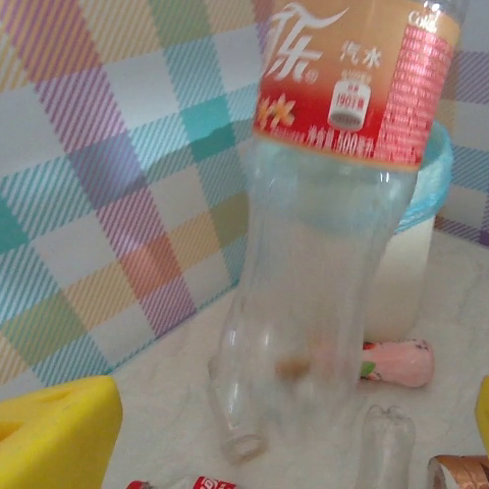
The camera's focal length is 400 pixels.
Input: What's the distance between the gripper's fingertips and the orange-red label seen at 354,76? Report lengths in meters.
Output: 0.086
